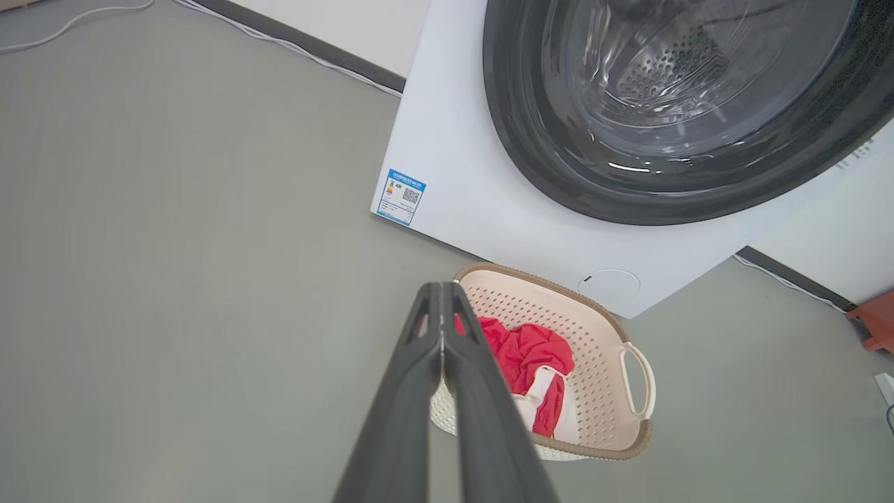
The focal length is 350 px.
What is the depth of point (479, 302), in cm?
60.6
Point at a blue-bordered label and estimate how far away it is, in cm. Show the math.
Position in the image: (401, 193)
Edge pixels: (383, 191), (417, 205)
Span in the image = √((417 − 383)² + (205 − 191)²) = 37 px
Physical span ≈ 7.7 cm
Distance from the camera = focal length × physical span ÷ span in the image = 350 × 7.7 ÷ 37 = 72.8 cm
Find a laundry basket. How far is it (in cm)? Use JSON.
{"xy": [513, 297], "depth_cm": 60.6}
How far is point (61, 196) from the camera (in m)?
0.50
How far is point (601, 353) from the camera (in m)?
0.59
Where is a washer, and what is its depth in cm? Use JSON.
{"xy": [625, 128], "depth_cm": 53.1}
